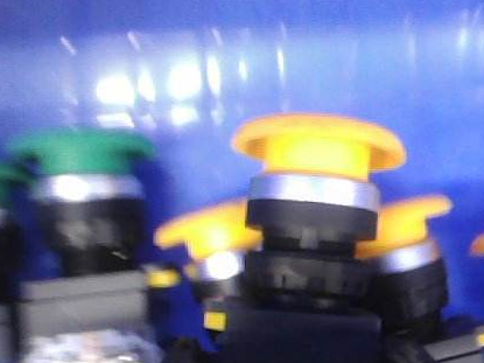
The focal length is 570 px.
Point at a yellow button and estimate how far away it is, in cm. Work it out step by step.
Pixel: (294, 142)
Edge pixels: (233, 138), (404, 152)
Size in pixels = √((404 − 233)² + (152 − 138)²) = 172 px
Real size ≈ 4.0 cm
Depth = focal length × real size / size in pixels = 570 × 4.0 / 172 = 13.3 cm
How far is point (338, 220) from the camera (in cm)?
12.4
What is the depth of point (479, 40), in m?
0.183
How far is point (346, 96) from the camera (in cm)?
18.4
